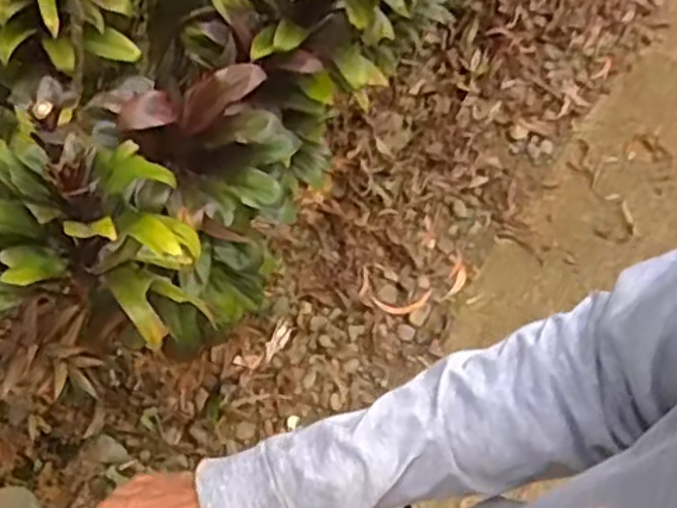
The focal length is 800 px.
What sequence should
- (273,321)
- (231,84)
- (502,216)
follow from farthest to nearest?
1. (502,216)
2. (273,321)
3. (231,84)

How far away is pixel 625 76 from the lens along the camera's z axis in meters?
2.561

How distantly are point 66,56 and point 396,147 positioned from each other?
135.1 cm

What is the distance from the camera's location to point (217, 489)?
1.411ft

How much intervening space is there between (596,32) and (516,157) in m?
0.715

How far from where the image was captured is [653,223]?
2129mm

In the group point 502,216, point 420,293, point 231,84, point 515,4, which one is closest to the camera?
point 231,84

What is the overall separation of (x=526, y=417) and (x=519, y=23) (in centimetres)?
221.5

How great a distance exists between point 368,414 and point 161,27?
1.279 metres

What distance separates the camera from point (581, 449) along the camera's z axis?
0.428 metres

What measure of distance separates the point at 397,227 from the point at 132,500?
145.5 centimetres

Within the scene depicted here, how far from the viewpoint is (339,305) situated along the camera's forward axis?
5.497 feet

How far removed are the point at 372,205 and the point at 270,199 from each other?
3.662 ft

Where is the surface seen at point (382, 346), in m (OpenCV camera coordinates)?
(0.087, 0.193, 1.666)

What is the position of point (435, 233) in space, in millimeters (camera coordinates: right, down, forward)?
(220, -46, 1906)

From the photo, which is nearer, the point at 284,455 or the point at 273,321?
the point at 284,455

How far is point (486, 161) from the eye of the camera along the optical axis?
211.0 centimetres

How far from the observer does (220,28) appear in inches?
30.59

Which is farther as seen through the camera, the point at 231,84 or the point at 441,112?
the point at 441,112

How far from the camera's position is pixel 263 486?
42.4 centimetres

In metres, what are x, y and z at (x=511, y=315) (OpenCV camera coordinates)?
(0.377, 0.140, 1.826)

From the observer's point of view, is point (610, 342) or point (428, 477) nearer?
point (610, 342)

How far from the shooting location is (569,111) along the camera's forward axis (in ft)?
7.741
